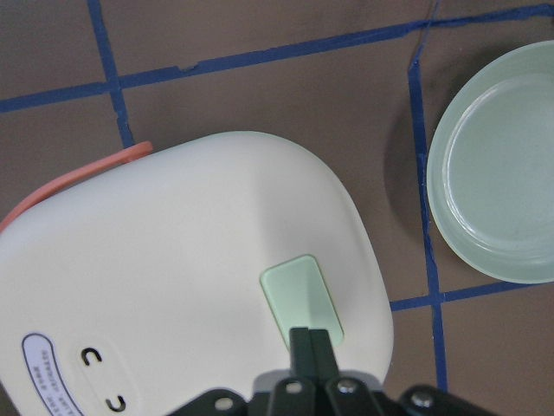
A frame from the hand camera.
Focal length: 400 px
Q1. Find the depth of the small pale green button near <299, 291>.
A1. 172 mm from the camera.

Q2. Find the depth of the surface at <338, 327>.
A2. 176 mm from the camera.

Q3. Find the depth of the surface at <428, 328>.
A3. 380 mm from the camera.

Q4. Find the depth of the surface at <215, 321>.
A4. 175 mm from the camera.

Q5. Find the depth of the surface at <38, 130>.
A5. 332 mm from the camera.

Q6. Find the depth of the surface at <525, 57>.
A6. 311 mm from the camera.

